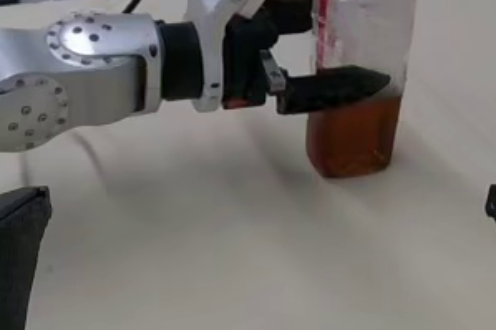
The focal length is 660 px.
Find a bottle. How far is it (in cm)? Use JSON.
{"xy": [365, 14], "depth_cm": 37.3}
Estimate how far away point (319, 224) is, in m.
0.40
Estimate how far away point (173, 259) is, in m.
0.38
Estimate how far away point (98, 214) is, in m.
0.41
